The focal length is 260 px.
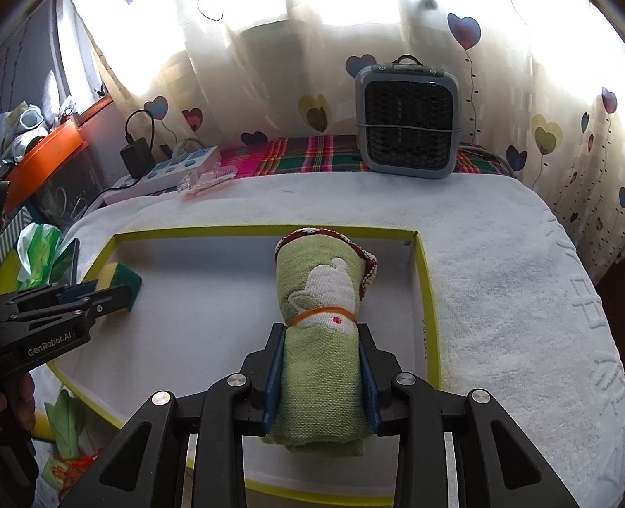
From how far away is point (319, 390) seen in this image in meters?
0.078

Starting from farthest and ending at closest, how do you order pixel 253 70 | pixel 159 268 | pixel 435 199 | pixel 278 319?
pixel 253 70, pixel 435 199, pixel 159 268, pixel 278 319

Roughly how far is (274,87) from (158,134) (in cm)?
22.8

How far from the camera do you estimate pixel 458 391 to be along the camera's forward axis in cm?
11.0

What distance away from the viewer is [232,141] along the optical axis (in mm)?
413

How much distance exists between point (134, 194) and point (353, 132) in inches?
15.27

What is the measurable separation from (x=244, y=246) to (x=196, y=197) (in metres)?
0.156

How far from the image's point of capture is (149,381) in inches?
5.10

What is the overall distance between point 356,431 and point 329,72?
1.327ft

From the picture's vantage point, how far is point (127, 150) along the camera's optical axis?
1.078 feet

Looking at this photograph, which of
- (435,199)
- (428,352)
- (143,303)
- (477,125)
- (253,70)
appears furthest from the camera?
(477,125)

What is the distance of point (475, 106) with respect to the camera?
1.015 ft

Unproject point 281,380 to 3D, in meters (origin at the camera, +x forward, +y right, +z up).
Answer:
(0.086, -0.012, -0.047)

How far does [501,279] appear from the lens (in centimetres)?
15.1

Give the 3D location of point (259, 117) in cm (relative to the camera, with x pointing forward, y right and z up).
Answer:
(37.1, -8.7, 22.6)

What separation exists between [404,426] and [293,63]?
430mm

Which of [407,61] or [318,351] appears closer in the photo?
[318,351]

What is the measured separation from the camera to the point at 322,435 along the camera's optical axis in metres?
0.069

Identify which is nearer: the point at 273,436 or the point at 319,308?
the point at 273,436

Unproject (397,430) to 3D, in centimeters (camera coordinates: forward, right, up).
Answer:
(6.1, 2.6, -5.4)

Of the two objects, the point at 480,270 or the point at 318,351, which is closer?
the point at 318,351

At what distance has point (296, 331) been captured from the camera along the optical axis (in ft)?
0.336

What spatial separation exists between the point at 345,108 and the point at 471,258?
0.993 ft
